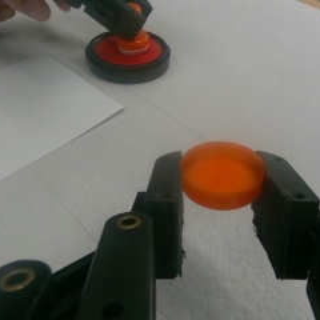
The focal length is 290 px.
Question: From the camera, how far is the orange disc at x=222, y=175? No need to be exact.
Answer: 3 inches.

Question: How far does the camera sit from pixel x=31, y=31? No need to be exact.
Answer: 11 inches.

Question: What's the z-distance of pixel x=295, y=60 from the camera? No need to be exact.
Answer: 10 inches.

